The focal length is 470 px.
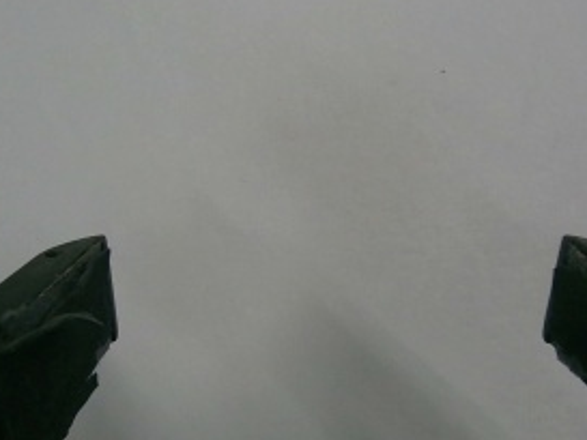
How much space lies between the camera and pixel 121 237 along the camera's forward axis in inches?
6.42

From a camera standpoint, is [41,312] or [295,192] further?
[295,192]

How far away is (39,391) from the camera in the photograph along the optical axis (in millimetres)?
64

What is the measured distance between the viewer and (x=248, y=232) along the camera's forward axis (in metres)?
0.16

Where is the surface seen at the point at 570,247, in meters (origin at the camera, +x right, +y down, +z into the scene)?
(0.049, 0.005, 0.083)

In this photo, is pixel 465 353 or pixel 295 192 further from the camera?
pixel 295 192

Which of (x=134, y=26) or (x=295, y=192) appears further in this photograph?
(x=134, y=26)

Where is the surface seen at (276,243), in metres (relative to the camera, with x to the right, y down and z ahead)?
(-0.006, 0.008, 0.162)

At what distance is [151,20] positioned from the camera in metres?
0.21

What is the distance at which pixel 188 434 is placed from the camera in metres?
0.14

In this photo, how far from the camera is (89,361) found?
7.6cm

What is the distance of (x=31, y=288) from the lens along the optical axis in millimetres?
67

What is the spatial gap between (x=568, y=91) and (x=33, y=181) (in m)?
0.21

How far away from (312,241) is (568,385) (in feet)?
0.30

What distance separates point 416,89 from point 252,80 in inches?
2.61

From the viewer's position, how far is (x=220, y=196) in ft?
0.56

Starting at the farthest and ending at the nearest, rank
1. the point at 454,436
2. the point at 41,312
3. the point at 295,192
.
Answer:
the point at 295,192 > the point at 454,436 > the point at 41,312

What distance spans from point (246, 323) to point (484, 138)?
0.11 metres

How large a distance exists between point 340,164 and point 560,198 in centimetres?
7.9

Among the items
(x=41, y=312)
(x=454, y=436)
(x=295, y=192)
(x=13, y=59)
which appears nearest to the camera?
(x=41, y=312)

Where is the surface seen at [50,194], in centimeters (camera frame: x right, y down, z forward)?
(-9.0, -1.0, 17.1)

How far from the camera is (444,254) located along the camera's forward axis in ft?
0.52

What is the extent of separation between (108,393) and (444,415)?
10.2 centimetres
